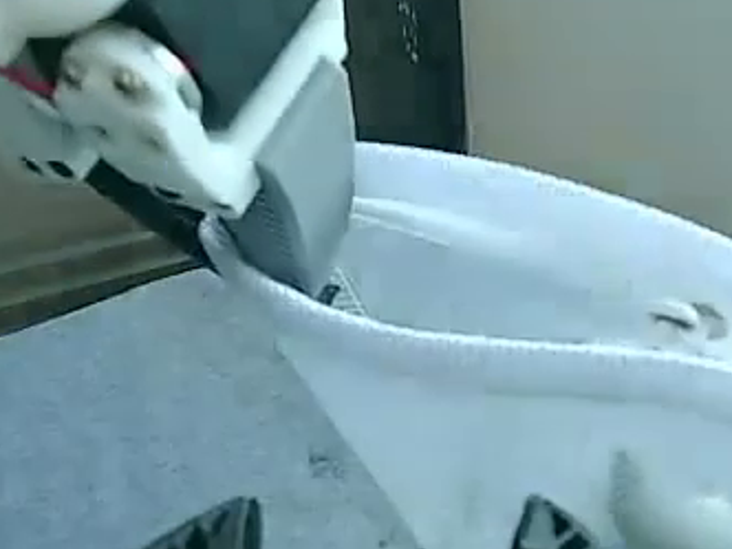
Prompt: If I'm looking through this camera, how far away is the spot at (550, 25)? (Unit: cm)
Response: 69.2 cm or so.

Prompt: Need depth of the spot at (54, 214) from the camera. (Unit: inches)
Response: Maybe 28.9 in.

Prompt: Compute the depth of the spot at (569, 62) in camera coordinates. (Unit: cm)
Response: It's roughly 68.6 cm from the lens.

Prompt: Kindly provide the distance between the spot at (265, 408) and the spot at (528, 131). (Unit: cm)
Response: About 35.8 cm, straight-line.

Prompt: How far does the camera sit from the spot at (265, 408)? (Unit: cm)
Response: Somewhere near 48.0 cm.

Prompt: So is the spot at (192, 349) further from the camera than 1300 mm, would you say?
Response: Nope

